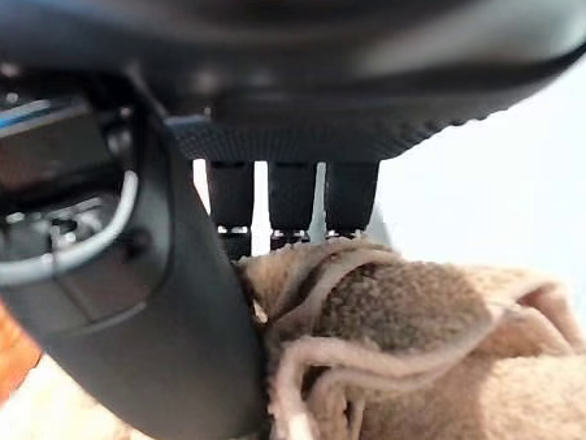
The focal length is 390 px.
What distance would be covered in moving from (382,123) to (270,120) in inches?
0.73

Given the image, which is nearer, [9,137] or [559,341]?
[9,137]

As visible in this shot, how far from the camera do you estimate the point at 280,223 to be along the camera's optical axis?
0.138m

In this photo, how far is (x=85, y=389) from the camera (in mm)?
71

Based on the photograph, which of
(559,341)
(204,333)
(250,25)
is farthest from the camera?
(559,341)

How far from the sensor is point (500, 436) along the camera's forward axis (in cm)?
9.4

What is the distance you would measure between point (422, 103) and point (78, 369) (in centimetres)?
7.2

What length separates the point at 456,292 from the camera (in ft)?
0.320

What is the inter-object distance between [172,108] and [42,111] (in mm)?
18

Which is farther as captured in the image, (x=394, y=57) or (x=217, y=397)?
(x=217, y=397)

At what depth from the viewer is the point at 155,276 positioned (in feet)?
0.194

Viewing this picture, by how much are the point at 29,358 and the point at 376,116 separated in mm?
376

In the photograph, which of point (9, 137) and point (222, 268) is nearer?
point (9, 137)

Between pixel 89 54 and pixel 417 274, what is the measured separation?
0.082m

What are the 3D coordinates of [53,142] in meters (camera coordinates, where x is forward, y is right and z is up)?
(0.054, -0.034, 0.011)

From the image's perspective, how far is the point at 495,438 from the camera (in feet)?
0.308

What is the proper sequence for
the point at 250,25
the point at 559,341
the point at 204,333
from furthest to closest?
the point at 559,341, the point at 204,333, the point at 250,25

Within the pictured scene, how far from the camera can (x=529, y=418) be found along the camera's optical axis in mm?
93

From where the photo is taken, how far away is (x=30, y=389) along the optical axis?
116mm

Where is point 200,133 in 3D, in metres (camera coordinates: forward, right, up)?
(0.071, -0.017, 0.016)

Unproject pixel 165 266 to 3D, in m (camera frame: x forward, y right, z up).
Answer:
(0.060, -0.020, -0.007)

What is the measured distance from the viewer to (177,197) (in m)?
0.063

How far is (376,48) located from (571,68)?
2.9 centimetres
